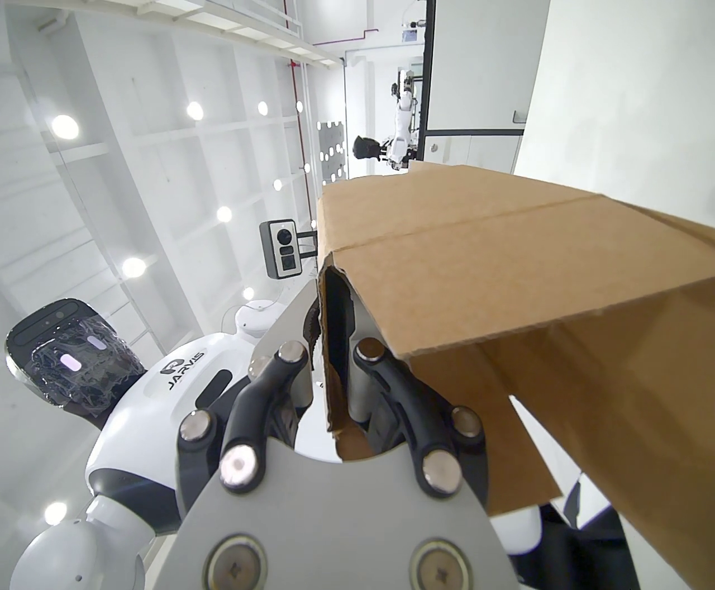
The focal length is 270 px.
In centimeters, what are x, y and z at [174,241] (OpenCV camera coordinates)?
(-235.5, -60.2, 359.5)

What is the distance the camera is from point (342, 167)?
6.00 metres

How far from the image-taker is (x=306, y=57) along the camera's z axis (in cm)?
533.1

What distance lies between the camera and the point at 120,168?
291.7 cm

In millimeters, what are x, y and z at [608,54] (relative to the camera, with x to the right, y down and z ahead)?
(292, -259, 259)

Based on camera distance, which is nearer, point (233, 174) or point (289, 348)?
point (289, 348)

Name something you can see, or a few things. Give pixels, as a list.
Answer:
- carton [503, 290]

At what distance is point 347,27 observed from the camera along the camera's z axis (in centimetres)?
495.7

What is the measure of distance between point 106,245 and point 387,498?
4033mm

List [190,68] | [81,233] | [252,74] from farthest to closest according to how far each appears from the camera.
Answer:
[252,74] → [190,68] → [81,233]

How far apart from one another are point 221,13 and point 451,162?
15.195ft

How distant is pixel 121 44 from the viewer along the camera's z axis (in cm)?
285.0

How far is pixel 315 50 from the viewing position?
5135 mm

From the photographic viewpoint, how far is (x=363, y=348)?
8.6 cm

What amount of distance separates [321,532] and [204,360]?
42.0cm

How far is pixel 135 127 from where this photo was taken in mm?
3124

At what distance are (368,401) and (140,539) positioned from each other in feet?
1.44

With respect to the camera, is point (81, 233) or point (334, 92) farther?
point (334, 92)
